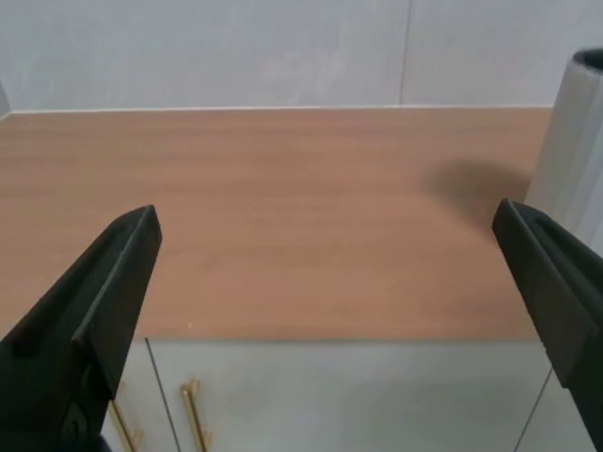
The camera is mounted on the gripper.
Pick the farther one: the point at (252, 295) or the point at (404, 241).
the point at (404, 241)
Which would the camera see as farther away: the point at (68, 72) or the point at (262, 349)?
the point at (68, 72)
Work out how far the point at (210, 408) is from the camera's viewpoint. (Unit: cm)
43.2 centimeters
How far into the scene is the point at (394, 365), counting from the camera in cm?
39.7 centimeters
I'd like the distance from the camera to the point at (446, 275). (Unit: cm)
41.7 centimeters
